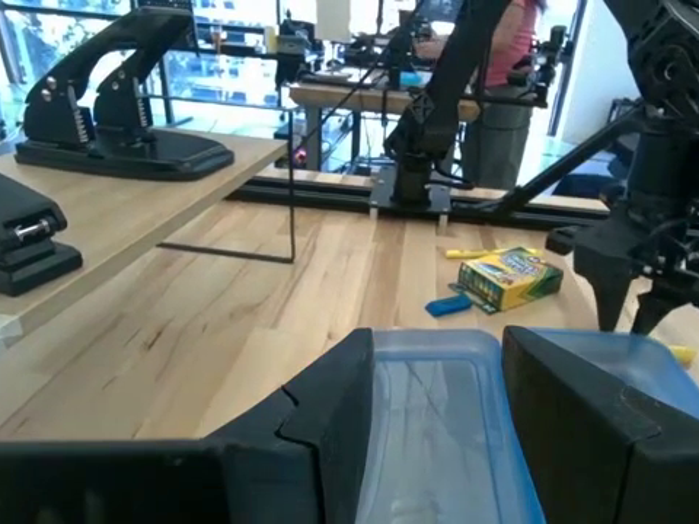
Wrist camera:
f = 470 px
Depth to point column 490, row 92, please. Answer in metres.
2.050 m
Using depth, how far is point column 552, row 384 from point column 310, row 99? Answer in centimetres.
205.1 cm
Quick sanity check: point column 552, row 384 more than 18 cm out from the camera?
no
